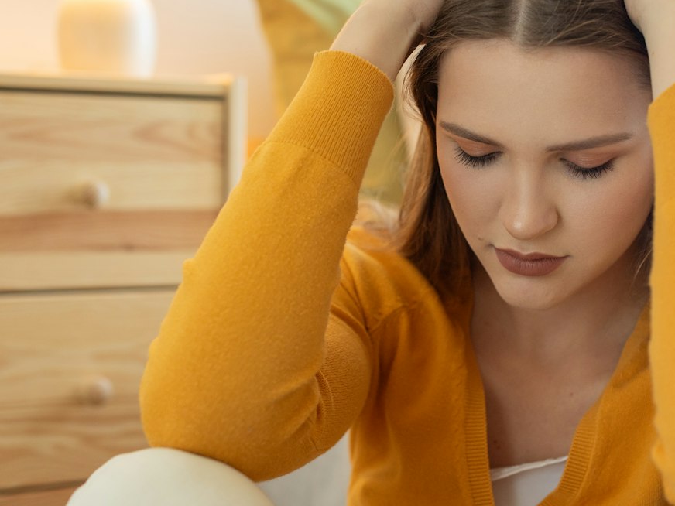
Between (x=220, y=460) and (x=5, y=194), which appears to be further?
(x=5, y=194)

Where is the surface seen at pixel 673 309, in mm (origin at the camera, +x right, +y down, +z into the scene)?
(190, 31, 630)

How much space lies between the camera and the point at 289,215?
28.9 inches

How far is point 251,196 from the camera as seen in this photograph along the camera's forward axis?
0.74m

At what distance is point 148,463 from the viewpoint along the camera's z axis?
25.1 inches

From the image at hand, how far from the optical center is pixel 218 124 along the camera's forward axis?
1411mm

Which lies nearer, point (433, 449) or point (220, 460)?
point (220, 460)

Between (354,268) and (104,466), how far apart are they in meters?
0.32

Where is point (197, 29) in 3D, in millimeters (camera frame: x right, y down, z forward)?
(-238, -382, 2016)

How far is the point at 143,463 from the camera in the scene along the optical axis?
0.64 metres

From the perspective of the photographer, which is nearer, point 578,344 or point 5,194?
point 578,344

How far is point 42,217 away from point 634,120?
0.79 m

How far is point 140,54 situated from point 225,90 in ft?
0.74

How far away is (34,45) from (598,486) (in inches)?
55.2

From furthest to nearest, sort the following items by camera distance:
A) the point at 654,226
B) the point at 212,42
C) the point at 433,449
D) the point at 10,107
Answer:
the point at 212,42 > the point at 10,107 > the point at 433,449 > the point at 654,226

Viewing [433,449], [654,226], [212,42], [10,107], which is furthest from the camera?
[212,42]

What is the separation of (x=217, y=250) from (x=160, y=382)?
3.6 inches

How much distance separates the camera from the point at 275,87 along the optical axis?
181cm

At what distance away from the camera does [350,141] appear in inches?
30.0

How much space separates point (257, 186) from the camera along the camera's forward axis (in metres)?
0.74

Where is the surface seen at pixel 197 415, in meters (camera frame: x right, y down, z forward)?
(-0.08, 0.10, 0.69)

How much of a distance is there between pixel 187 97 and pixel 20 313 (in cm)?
32

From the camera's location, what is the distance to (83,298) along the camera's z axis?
4.42ft
